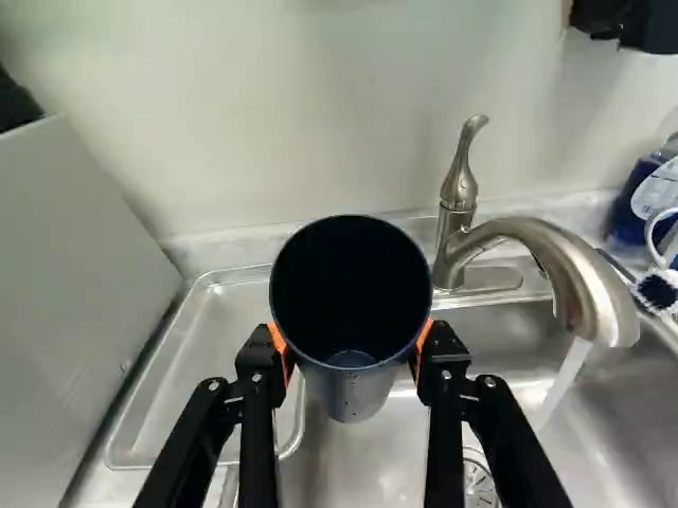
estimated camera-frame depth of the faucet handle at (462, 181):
31.9 centimetres.
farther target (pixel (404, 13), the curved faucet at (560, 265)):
Pixel (404, 13).
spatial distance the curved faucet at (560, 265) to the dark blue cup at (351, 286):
16.4 centimetres.
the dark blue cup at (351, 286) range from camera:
18.3 centimetres.
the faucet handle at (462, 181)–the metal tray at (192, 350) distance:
47.1 centimetres.
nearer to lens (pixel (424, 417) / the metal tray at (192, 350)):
The metal tray at (192, 350).
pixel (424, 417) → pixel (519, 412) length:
44.3 centimetres.
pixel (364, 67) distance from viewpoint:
32.9 centimetres.
